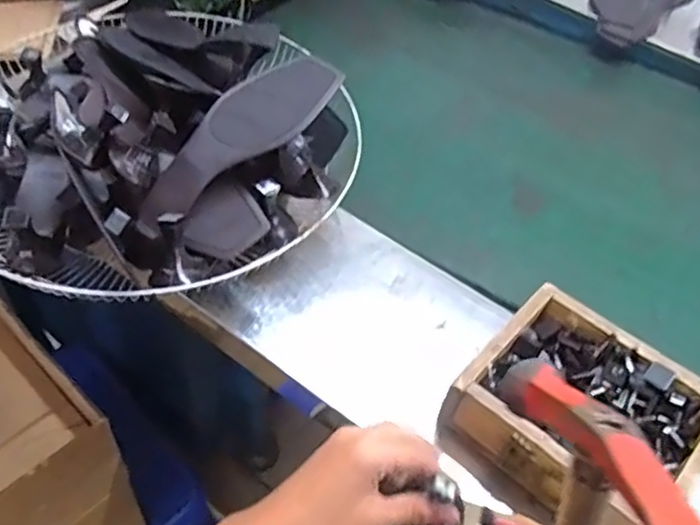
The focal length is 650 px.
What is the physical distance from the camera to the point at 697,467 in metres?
0.485

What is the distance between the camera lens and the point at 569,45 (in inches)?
39.48

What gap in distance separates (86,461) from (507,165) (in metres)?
0.610

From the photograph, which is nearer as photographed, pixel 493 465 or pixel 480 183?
pixel 493 465

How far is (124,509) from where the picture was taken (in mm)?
818

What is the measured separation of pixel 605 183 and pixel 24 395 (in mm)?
762

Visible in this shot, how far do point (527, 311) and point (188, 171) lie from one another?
1.049ft

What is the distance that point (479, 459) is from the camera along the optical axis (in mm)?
548

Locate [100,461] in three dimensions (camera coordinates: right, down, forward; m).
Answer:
(-0.285, 0.227, 0.718)

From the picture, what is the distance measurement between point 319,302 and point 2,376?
44.2cm

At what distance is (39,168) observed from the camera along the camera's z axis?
61.1 cm

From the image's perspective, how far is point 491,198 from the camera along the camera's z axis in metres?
0.786

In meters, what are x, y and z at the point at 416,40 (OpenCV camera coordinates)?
(0.099, -0.332, 0.990)

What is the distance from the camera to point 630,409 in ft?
1.732

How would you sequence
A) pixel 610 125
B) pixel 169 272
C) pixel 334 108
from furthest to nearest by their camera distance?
pixel 610 125
pixel 334 108
pixel 169 272

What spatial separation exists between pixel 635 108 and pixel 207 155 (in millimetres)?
641

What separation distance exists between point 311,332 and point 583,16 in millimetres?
742

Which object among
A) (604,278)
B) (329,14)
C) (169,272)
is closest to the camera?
(169,272)

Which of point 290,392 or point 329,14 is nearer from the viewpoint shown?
point 329,14

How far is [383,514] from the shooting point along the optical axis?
41.3cm

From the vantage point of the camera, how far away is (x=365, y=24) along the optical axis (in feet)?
3.321

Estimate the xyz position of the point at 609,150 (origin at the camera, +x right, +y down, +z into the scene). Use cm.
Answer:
(33.4, -14.4, 85.8)
